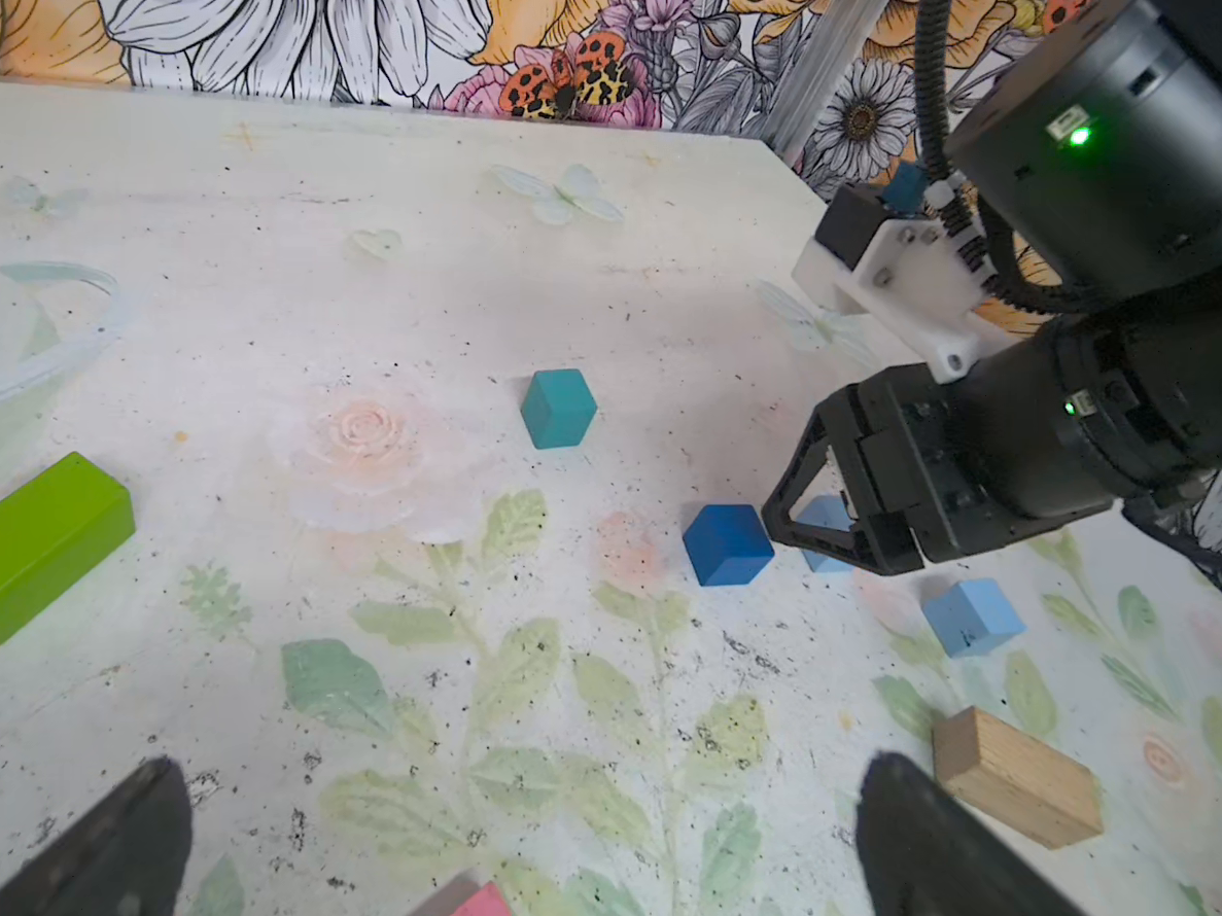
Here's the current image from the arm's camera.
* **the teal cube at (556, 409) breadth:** 4.3 cm
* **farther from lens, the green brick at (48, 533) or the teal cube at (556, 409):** the teal cube
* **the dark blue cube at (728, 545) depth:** 35.3 cm
